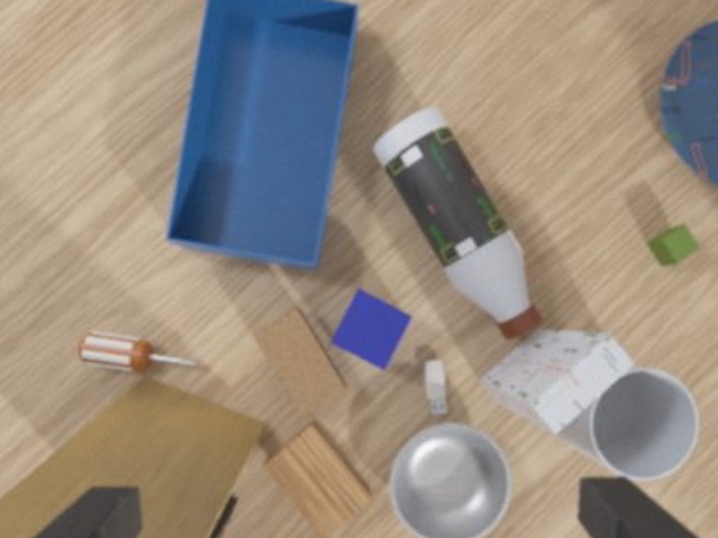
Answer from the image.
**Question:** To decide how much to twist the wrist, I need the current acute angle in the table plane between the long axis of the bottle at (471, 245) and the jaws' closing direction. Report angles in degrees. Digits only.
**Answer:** 60

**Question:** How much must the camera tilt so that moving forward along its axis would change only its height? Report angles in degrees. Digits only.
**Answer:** 5

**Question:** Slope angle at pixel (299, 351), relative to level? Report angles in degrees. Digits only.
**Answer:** 0

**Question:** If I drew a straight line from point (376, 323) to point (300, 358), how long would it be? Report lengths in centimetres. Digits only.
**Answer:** 5.8

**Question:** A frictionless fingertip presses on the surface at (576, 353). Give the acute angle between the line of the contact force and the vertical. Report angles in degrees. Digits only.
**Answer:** 89

